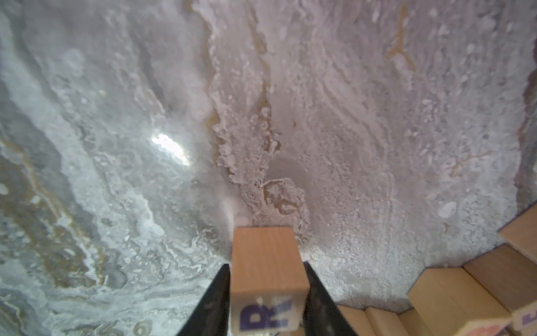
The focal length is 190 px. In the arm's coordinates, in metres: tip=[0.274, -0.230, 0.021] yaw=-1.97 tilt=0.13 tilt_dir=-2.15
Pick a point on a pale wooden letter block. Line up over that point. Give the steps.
Pale wooden letter block: pixel (266, 256)
Spot straight below the gripper: (266, 272)
Error right in the picture ~ 0.000 m
Error up in the picture ~ 0.017 m
Picture right, in the arm's axes = (cos(yaw), sin(yaw)) = (cos(-1.97), sin(-1.97)) = (-0.389, -0.921)
Picture up, in the arm's axes = (-sin(yaw), cos(yaw)) = (0.921, -0.389)
Move = error right * picture right + error up * picture up = 0.000 * (-0.389, -0.921) + 0.017 * (0.921, -0.389) = (0.016, -0.007) m
New position = tip + move = (0.274, -0.230) + (0.016, -0.007) = (0.290, -0.237) m
Length of the move = sqrt(0.016**2 + (-0.007)**2) = 0.017 m
Already lined up (within 0.02 m)? 0.017 < 0.02, so yes
